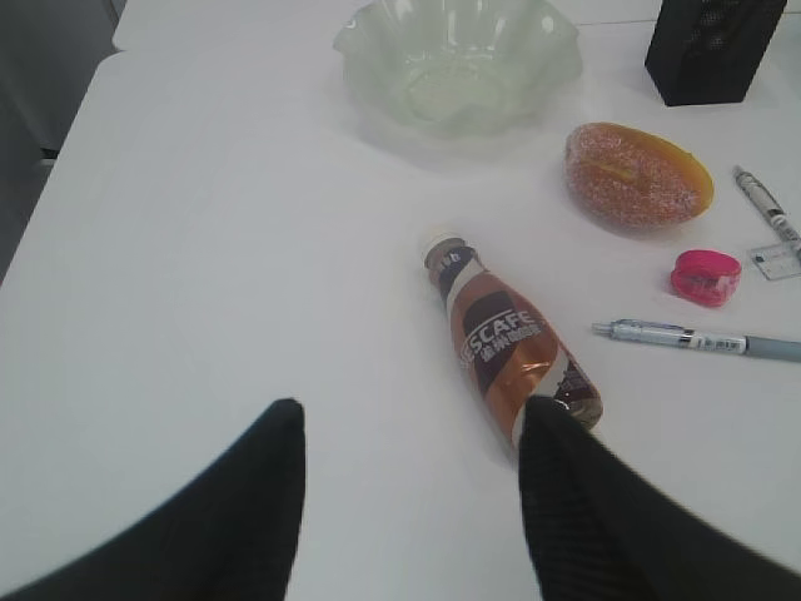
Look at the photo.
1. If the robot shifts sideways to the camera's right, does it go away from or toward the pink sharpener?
Toward.
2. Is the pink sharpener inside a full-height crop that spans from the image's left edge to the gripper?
No.
